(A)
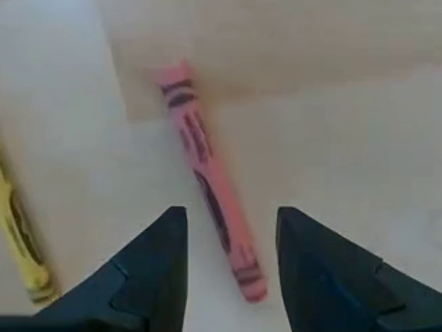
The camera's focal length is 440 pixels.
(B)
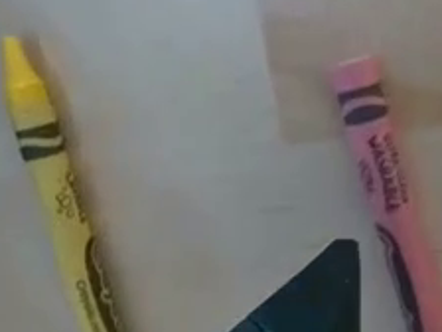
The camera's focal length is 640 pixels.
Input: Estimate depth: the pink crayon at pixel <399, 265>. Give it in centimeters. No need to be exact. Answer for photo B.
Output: 13
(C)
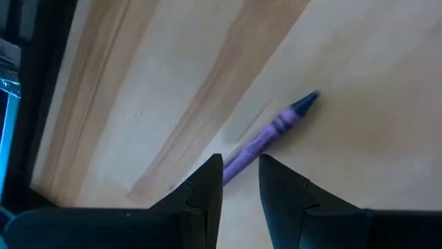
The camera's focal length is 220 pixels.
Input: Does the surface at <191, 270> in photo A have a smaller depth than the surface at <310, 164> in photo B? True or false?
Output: False.
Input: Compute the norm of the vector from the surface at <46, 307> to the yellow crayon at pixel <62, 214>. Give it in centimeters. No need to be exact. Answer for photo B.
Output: 3
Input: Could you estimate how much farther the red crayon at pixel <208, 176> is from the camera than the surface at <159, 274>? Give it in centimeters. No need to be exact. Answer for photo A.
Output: 7
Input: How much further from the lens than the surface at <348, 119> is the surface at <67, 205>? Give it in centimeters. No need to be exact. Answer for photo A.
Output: 2
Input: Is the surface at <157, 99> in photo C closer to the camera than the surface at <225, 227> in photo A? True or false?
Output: True.
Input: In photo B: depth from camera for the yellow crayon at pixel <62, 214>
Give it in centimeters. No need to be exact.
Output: 15
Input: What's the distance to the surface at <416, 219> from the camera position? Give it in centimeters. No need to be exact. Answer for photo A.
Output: 14
